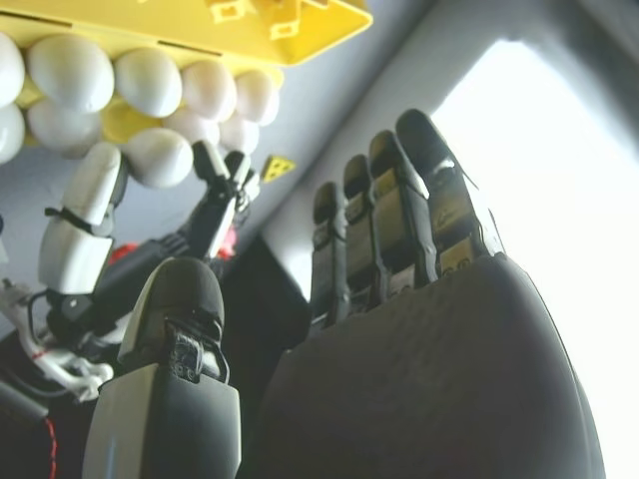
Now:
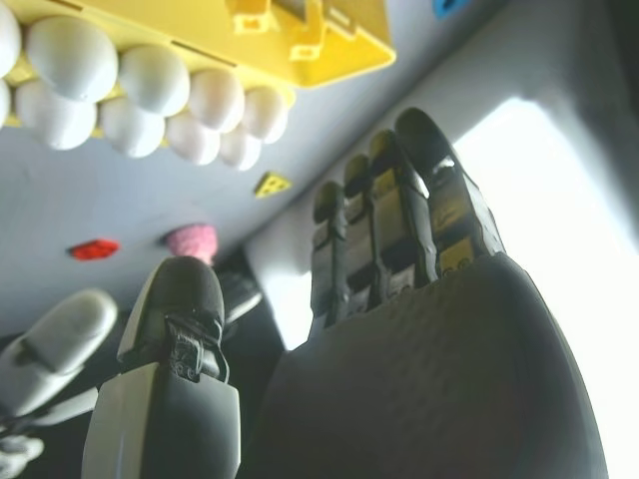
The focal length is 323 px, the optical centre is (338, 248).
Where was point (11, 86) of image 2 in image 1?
[22, 108]
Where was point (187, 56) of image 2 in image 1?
[174, 53]
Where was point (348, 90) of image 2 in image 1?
[335, 60]
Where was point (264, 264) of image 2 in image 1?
[283, 246]
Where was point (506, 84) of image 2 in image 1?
[492, 26]
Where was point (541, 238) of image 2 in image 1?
[547, 178]
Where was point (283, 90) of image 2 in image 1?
[270, 71]
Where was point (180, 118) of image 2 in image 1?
[177, 114]
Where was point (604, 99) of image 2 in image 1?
[595, 25]
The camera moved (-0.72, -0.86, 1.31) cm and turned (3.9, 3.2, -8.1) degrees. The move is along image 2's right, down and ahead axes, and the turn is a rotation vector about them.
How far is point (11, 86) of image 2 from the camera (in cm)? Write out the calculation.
Match in image 1: (22, 108)
Lens distortion: too large to triangulate
Depth by eye ≈ 17.0 cm
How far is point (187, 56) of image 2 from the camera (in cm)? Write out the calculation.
Match in image 1: (174, 53)
Lens distortion: small
With the camera's turn undone = (174, 53) rotated by (-3.9, -3.2, 8.1) degrees = (186, 55)
Parallax in x = 186 - 187 = -1 px, too small to triangulate
Depth by eye ≈ 20.0 cm
